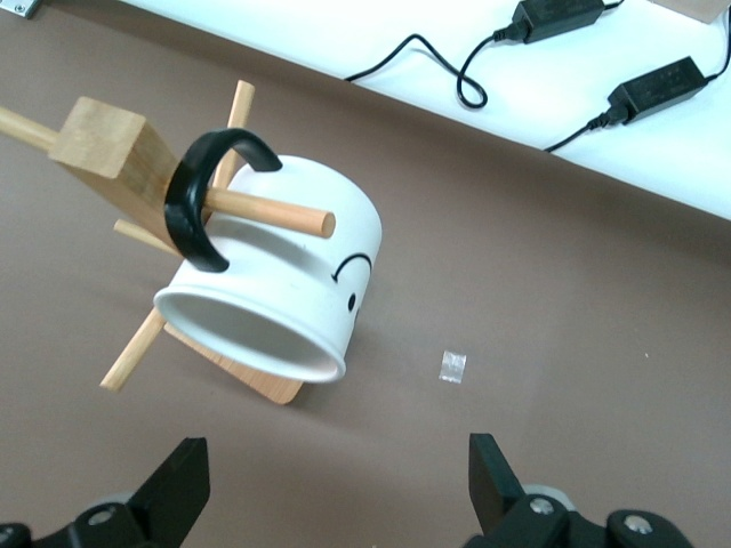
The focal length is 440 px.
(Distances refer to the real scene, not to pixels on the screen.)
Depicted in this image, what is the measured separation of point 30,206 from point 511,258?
1.777 feet

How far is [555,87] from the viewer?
56.5 cm

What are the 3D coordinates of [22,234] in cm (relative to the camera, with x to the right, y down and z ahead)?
(-38.0, -4.9, 48.0)

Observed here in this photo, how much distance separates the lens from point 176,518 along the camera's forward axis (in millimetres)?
125

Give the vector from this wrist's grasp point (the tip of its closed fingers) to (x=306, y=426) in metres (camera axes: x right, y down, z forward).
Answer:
(-0.053, 0.088, 0.286)

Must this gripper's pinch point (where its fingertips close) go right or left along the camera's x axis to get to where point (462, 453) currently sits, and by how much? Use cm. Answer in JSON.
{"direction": "right", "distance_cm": 10.5}

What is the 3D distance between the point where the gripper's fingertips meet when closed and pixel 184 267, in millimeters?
100

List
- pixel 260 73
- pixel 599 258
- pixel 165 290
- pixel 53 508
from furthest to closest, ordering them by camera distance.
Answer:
pixel 260 73, pixel 599 258, pixel 53 508, pixel 165 290

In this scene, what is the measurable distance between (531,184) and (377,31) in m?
0.282

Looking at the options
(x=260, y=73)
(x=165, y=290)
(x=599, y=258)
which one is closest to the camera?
(x=165, y=290)

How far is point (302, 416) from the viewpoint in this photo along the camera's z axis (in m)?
0.453

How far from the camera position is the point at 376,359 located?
0.470 metres

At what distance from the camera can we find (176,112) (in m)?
0.524

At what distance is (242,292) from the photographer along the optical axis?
17.5 centimetres

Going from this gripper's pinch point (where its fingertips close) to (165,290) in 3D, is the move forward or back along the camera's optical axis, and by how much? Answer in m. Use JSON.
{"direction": "forward", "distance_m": 0.021}

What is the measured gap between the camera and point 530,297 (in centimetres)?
49.3

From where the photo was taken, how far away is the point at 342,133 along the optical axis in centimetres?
52.9

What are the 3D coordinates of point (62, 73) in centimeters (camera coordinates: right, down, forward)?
(-37.0, -24.8, 52.9)

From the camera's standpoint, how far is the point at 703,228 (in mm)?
522

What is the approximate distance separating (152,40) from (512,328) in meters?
0.555

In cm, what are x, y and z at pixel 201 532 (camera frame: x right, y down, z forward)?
(-16.1, 24.4, 42.2)

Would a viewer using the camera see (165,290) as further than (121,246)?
No

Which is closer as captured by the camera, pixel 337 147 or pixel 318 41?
pixel 337 147

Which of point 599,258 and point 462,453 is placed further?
point 599,258

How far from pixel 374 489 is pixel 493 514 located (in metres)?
0.353

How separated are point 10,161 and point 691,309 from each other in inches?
31.18

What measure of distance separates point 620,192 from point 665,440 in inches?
11.11
